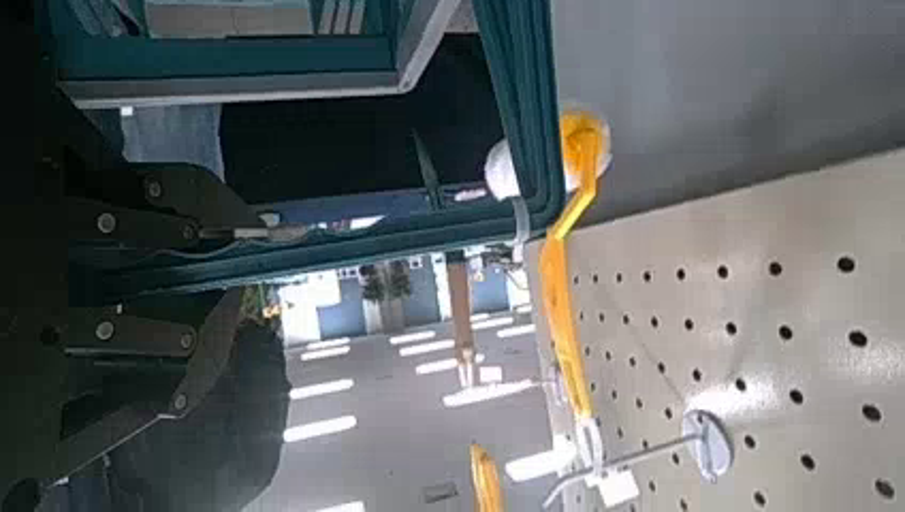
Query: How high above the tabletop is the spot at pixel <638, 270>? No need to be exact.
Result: 3 cm
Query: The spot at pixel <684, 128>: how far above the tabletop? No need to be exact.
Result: 0 cm
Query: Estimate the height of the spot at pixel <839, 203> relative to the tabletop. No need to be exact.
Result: 3 cm
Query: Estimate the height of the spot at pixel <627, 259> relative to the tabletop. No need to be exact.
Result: 3 cm
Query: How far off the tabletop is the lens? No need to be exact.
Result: 22 cm
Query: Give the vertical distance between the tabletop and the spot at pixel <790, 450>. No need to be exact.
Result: 3 cm
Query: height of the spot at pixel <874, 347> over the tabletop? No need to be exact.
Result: 3 cm
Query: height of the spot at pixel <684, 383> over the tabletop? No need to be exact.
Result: 3 cm
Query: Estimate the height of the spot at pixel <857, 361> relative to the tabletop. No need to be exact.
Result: 3 cm
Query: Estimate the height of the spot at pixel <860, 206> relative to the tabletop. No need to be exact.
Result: 3 cm
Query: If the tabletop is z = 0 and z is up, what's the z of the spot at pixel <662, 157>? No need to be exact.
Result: 0 cm
